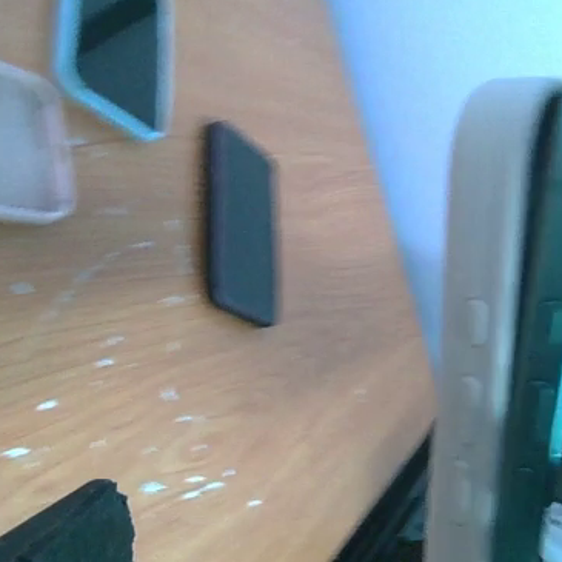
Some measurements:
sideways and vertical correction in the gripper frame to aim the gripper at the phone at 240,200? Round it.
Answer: left: 3 inches, down: 2 inches
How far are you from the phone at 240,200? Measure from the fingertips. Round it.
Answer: about 15 inches
